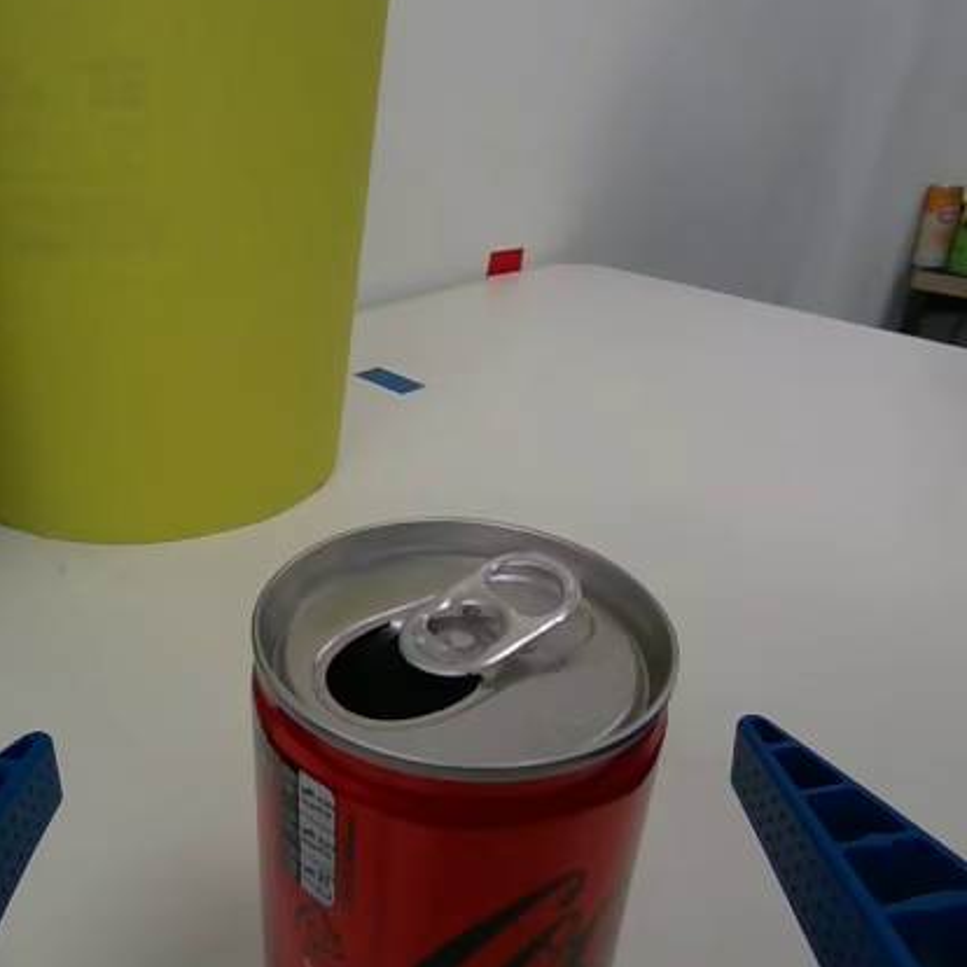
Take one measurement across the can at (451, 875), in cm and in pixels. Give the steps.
True size: about 4.7 cm
Opposite edges: (260, 875), (629, 875)
Size in the image = 629 - 260 = 369 px
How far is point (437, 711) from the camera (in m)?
0.103
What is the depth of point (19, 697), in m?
0.254
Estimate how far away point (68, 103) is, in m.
0.254
